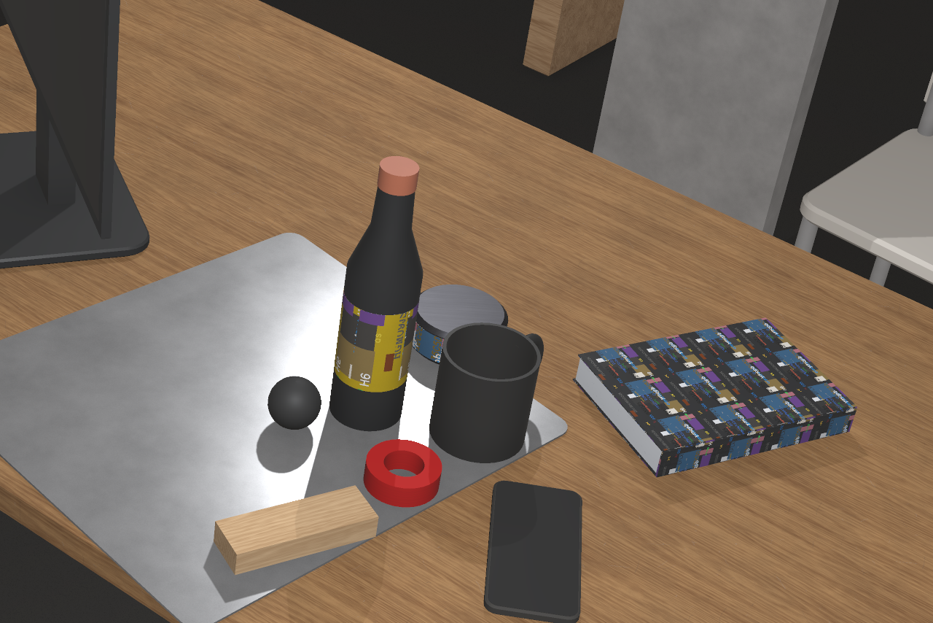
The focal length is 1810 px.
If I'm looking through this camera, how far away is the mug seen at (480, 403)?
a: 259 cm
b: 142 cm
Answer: b: 142 cm
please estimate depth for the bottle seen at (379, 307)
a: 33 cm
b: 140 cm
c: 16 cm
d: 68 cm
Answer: b: 140 cm
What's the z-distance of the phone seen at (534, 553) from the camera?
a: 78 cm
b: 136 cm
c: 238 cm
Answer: b: 136 cm
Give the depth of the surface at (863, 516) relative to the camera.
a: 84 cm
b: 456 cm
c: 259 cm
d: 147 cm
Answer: d: 147 cm
